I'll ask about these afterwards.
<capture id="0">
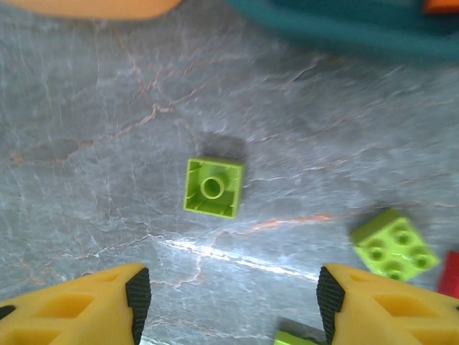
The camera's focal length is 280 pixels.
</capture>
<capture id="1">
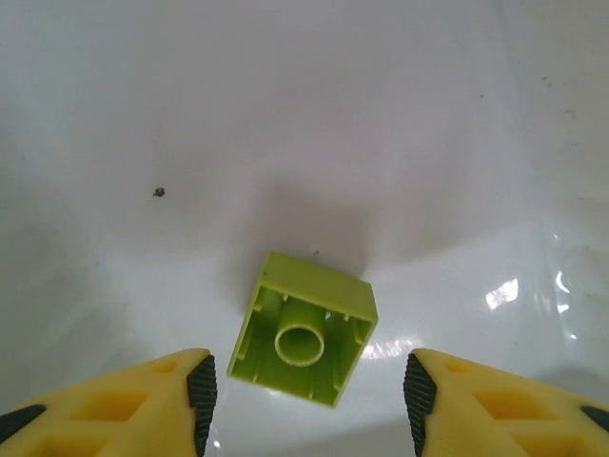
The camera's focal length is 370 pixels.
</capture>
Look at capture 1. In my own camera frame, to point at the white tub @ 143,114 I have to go up.
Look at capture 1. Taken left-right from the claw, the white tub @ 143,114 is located 2 inches to the left.
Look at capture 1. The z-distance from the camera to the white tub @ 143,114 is 4 inches.
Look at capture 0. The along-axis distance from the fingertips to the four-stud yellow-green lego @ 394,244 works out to 2 inches.
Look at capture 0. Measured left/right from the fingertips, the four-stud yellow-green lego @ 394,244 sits 3 inches to the right.
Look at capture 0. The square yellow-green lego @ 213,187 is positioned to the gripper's left.
